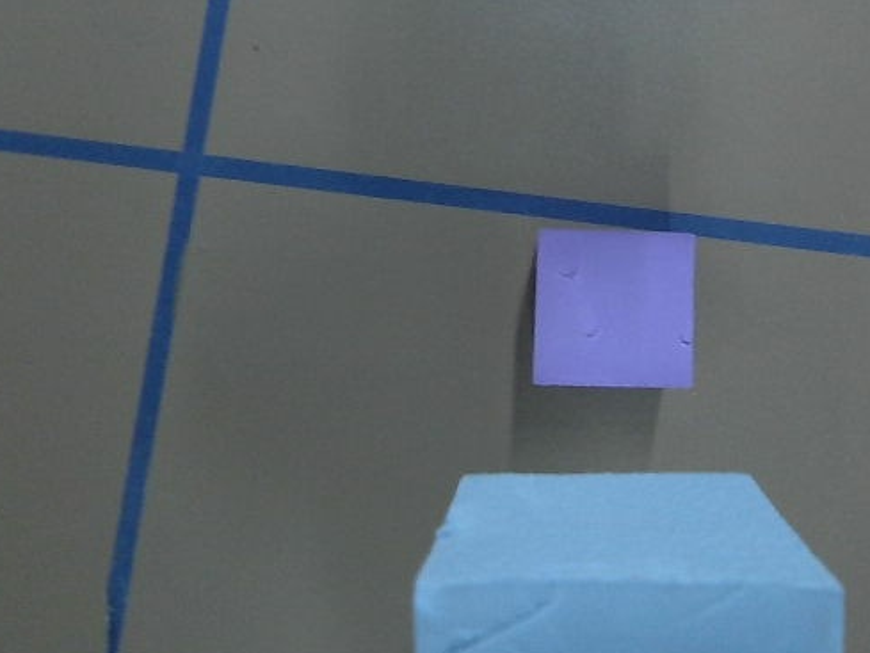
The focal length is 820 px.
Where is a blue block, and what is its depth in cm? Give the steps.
Position in the image: (621, 568)
Opposite edges: (422, 569), (826, 569)
Span in pixels = 826 - 422 = 404 px
Actual span ~ 5.4 cm
Distance from the camera = focal length * actual span / span in pixels = 820 * 5.4 / 404 = 11.0 cm
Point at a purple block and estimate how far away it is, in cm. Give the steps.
Position in the image: (612, 287)
Opposite edges: (537, 307), (693, 311)
Span in pixels = sqrt((693 - 537)**2 + (311 - 307)**2) = 156 px
Actual span ~ 5.4 cm
Distance from the camera = focal length * actual span / span in pixels = 820 * 5.4 / 156 = 28.4 cm
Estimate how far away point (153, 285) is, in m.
0.34
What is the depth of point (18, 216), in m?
0.34
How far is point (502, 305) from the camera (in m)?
0.34
